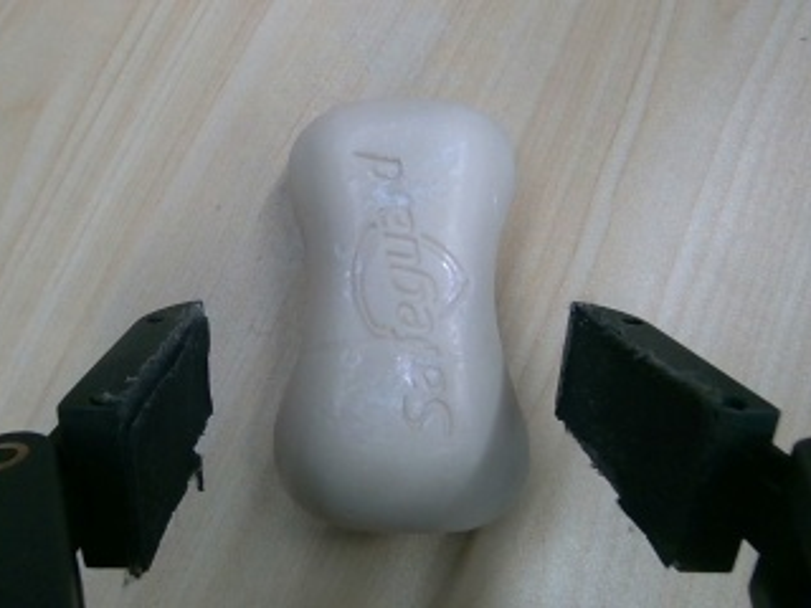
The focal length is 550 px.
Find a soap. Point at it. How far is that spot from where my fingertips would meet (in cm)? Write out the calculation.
Where the fingertips would meet: pixel (387, 335), depth ≈ 11.2 cm
Soap: pixel (399, 429), depth ≈ 10.0 cm
Ahead = object depth - fingertip depth = 10.0 - 11.2 = -1.2 cm
Right of the fingertips ≈ 0.1 cm
Down from the fingertips ≈ 1.6 cm
Straight-line distance = √(ahead² + right² + down²) = √((-1.2)² + 0.1² + 1.6²) = 2.0 cm
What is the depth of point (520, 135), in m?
0.144
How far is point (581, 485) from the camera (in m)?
0.124
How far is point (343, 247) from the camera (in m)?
0.109
